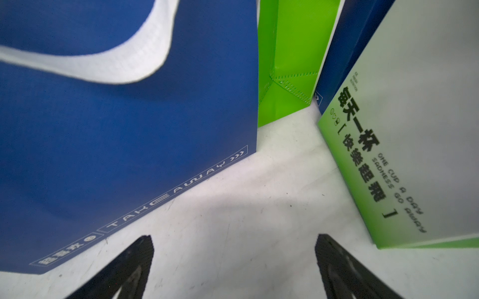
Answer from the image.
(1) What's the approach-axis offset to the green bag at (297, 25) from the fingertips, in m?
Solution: 0.096 meters along the approach axis.
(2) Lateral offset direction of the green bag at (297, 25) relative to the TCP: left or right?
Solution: Looks like right.
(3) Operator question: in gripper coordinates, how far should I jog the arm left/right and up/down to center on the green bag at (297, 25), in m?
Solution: It's 0.049 meters to the right and 0.111 meters up.
